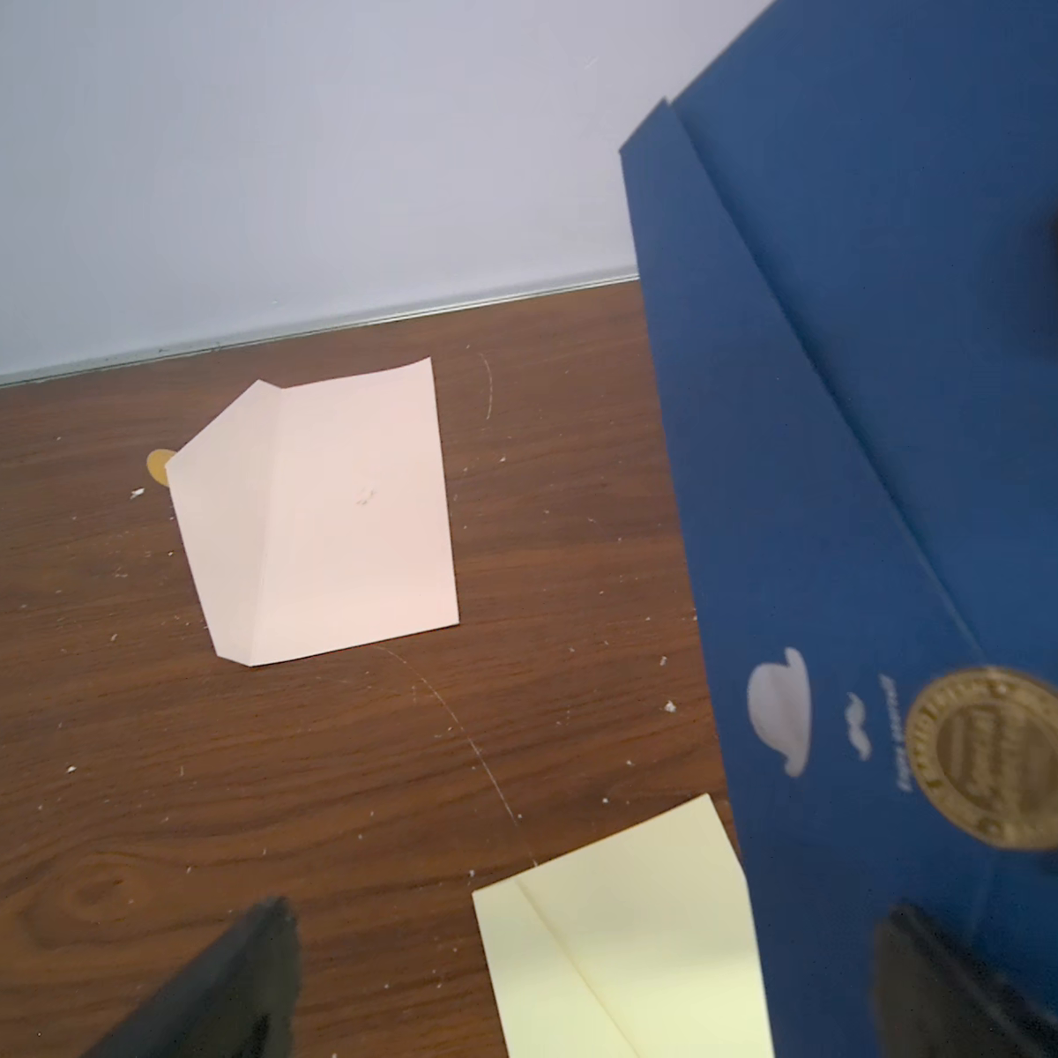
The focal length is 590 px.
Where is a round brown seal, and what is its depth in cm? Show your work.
Position in the image: (1003, 718)
Opposite edges: (966, 831), (1050, 685)
Size in the image = sqrt((1050 - 966)^2 + (831 - 685)^2) = 168 px
Physical size: about 2.3 cm
Depth = focal length * physical size / size in the image = 590 * 2.3 / 168 = 8.1 cm
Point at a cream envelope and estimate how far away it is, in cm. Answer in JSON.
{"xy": [621, 953], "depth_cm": 23.7}
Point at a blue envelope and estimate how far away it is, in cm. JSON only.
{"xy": [968, 490], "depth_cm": 7.6}
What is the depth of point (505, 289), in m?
0.50
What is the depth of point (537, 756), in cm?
28.1
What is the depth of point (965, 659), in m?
0.08
